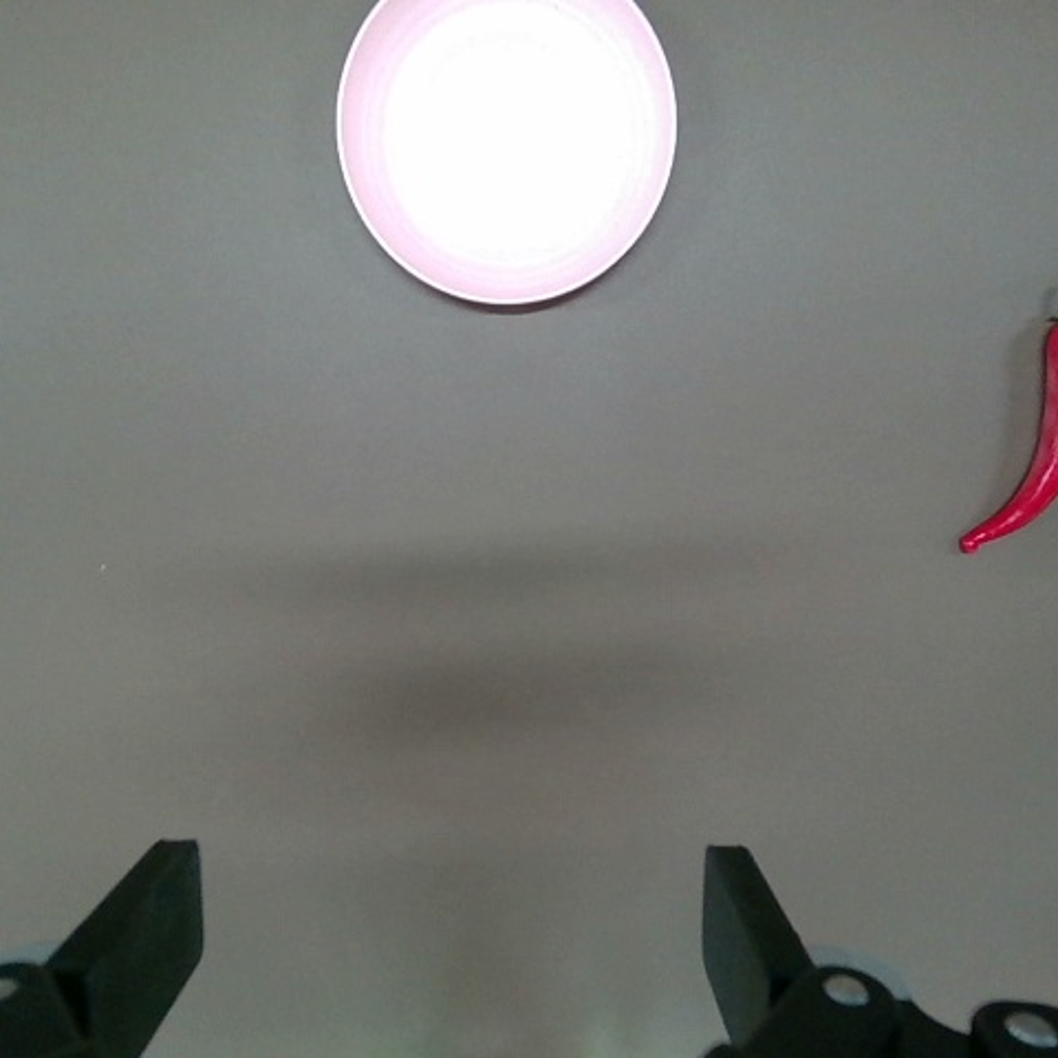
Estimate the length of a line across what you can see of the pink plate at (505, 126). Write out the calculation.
True size ≈ 19.4 cm
Edge pixels: (340, 152), (673, 152)
Apparent size = 673 - 340 = 333 px
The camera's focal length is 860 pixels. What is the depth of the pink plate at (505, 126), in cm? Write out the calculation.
Distance = focal length × true size / apparent size = 860 × 19.4 / 333 = 50.1 cm
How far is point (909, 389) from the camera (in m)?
0.545
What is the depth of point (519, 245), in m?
0.519
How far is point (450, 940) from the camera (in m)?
0.624
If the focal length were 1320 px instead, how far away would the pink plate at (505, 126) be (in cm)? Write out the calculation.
Distance = focal length × true size / apparent size = 1320 × 19.4 / 333 = 76.9 cm
